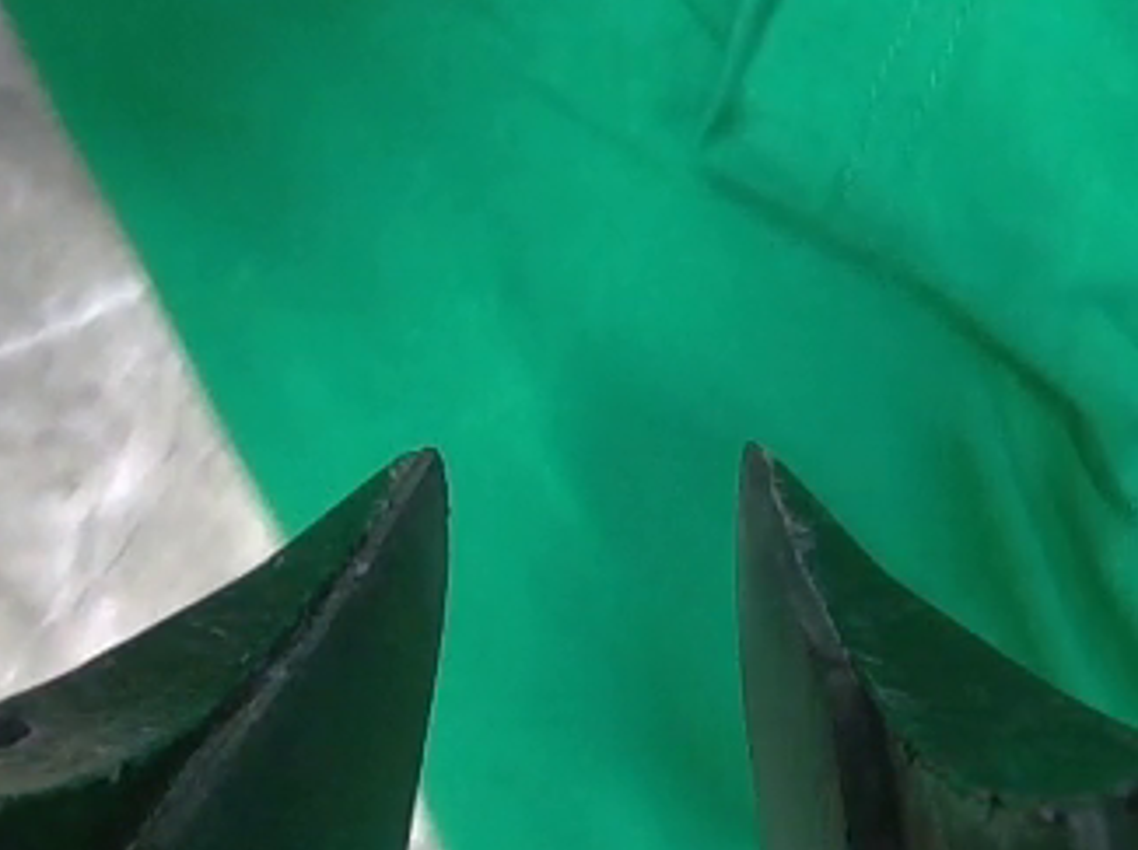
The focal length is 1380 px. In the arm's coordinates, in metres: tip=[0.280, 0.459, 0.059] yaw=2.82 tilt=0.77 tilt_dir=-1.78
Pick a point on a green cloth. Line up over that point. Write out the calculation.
Green cloth: pixel (1031, 8)
Going straight down, the gripper lands at: (630, 419)
Gap right in the image ~ 0.052 m
Gap up in the image ~ 0.054 m
Image right, in the arm's axes = (cos(yaw), sin(yaw)) = (cos(2.82), sin(2.82)) = (-0.949, 0.316)
Image up, in the arm's axes = (-sin(yaw), cos(yaw)) = (-0.316, -0.949)
Move = gap right * image right + gap up * image up = 0.052 * (-0.949, 0.316) + 0.054 * (-0.316, -0.949) = (-0.066, -0.035) m
Target = tip + move = (0.280, 0.459) + (-0.066, -0.035) = (0.214, 0.424) m
Distance to move = sqrt((-0.066)**2 + (-0.035)**2) = 0.075 m
Lined up before the move (within 0.02 m)? 0.075 >= 0.02, so no
